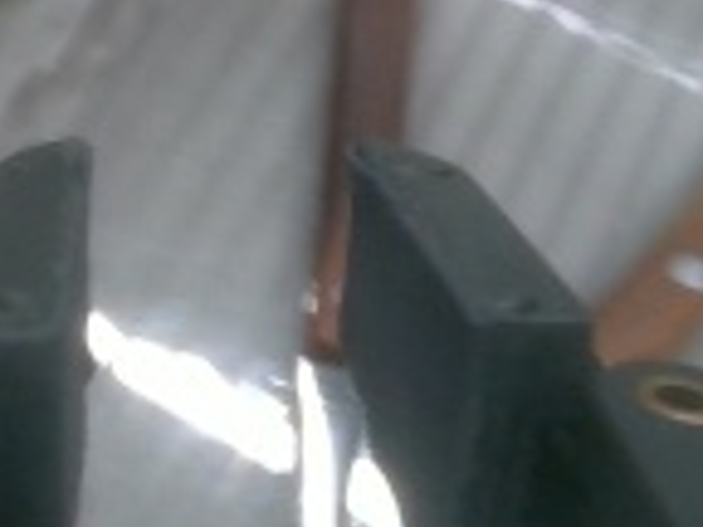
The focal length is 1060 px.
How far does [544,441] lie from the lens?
0.262 feet

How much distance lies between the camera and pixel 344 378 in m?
0.20

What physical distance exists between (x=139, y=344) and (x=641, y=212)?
0.10m

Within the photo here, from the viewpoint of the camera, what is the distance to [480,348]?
3.03 inches

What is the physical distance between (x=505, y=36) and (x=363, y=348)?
0.14 metres

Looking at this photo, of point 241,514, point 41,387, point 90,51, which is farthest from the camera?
point 90,51

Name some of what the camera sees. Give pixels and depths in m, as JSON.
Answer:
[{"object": "brown-handled utensil", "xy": [373, 60], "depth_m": 0.208}]

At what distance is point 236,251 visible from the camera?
0.665ft

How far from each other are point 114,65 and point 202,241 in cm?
4.1

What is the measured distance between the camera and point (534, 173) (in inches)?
8.72

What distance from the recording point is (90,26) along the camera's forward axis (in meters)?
0.21

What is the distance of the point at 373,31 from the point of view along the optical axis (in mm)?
210

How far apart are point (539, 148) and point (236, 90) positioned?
0.06 meters

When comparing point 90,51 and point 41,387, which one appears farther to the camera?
point 90,51

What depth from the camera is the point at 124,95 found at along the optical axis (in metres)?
0.21

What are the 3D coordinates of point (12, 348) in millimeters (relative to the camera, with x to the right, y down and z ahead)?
(-23, 6, 71)

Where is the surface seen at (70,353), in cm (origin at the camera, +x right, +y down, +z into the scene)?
(-2.0, 0.7, 7.5)
